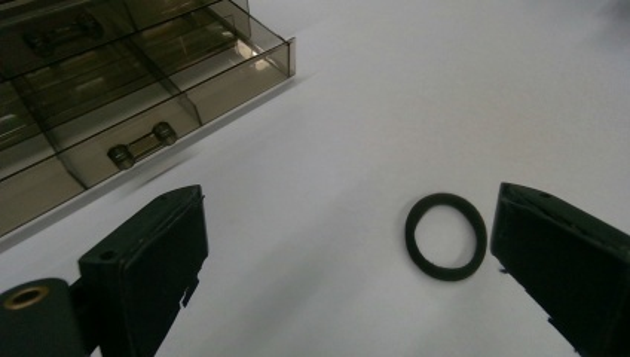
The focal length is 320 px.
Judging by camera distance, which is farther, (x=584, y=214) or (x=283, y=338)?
(x=283, y=338)

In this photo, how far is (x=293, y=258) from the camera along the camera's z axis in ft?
0.54

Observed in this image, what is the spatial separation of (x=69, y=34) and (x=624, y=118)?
373 mm

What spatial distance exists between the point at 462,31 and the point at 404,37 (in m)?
0.06

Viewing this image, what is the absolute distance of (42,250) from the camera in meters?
0.16

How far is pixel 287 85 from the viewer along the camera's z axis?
23.5 cm

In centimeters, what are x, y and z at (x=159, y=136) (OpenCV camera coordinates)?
(-8.4, -2.3, 17.5)

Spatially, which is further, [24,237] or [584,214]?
[24,237]

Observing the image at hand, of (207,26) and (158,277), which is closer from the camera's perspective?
(158,277)

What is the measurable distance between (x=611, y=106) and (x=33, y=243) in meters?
0.39

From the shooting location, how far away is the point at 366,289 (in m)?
0.16

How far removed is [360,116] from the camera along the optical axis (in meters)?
0.22

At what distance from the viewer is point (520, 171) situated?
20.6 centimetres

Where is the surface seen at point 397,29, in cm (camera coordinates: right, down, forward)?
(7.5, -13.3, 28.7)

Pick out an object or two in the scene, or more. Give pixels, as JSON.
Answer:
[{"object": "black ring", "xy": [446, 237]}]

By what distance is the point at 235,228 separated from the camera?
0.17m

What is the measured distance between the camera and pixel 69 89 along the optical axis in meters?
0.20

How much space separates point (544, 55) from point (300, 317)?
306mm
